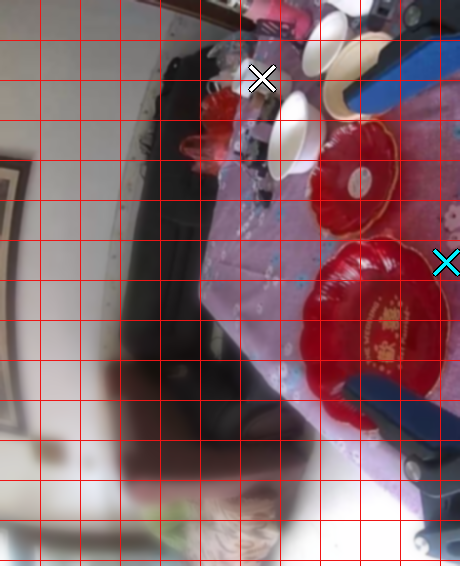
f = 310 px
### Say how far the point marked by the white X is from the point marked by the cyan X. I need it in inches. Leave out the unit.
19.5

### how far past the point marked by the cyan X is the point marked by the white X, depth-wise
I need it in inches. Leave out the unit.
10.4

